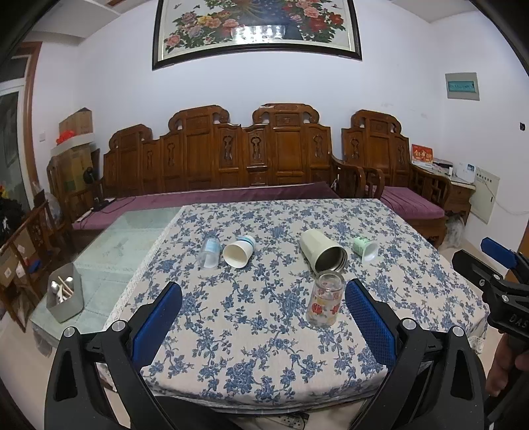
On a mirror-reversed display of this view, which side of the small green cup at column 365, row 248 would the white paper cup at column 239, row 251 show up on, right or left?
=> right
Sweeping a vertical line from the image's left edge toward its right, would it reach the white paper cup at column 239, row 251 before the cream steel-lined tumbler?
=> yes
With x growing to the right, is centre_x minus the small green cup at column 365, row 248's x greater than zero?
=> no
